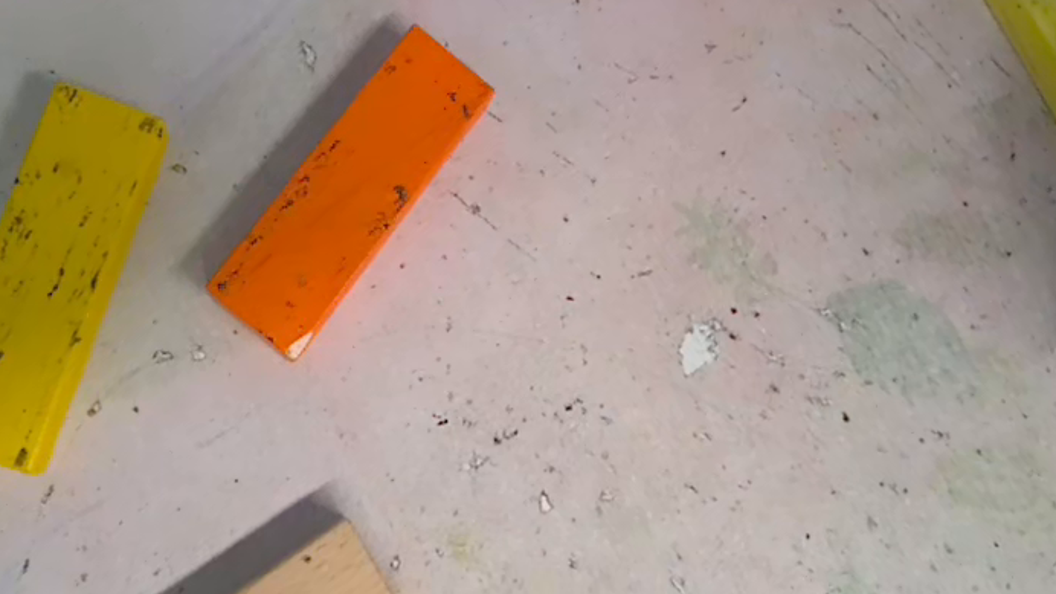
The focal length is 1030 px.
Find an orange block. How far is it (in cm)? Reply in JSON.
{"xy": [347, 199], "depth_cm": 26.9}
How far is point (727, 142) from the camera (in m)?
0.304
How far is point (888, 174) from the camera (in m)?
0.311
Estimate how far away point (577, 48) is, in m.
0.301
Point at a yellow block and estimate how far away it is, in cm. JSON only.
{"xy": [41, 293], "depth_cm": 25.3}
